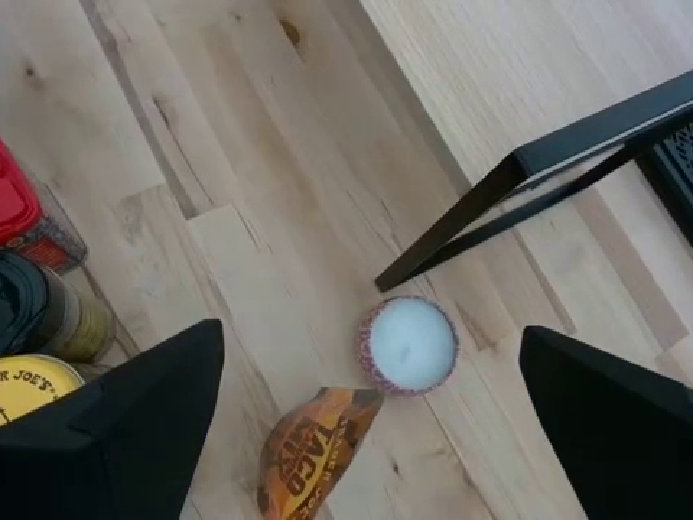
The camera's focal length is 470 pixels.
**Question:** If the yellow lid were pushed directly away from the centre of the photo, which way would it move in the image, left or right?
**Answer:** Left.

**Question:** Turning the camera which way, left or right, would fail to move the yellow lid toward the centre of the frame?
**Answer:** Right.

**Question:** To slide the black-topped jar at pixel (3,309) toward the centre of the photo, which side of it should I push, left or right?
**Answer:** Left.

